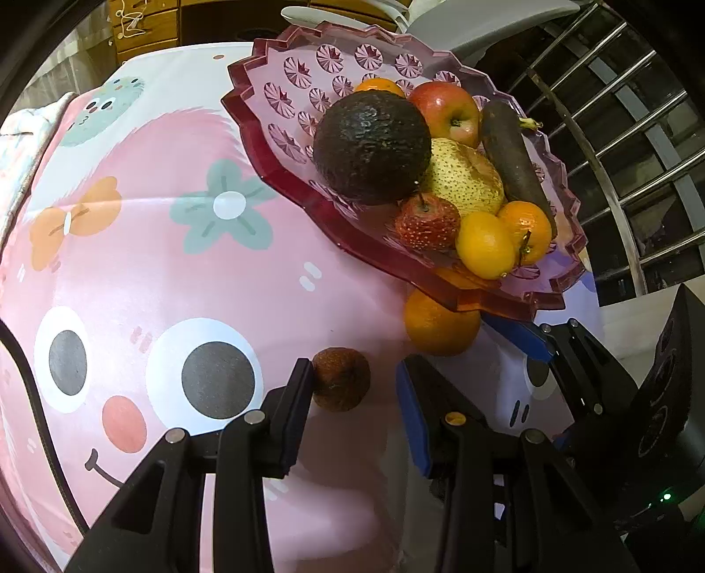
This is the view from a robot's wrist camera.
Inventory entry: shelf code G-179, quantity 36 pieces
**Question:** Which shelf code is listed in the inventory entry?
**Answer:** G-179

**Question:** Is the tablecloth at (176, 273) less than 0.06 m out from the lens?
**Answer:** no

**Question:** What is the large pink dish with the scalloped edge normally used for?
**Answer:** Holding or serving food

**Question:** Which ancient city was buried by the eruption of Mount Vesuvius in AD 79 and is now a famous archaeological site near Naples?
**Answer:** Pompeii

**Question:** does the small shrivelled brown fruit at (341, 379) exceed 0.07 m in distance from the camera
**Answer:** yes

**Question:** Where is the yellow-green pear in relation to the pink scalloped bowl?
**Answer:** The pear is in the pink scalloped bowl.

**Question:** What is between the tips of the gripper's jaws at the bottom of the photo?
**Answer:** A small, round, brown, wrinkled object

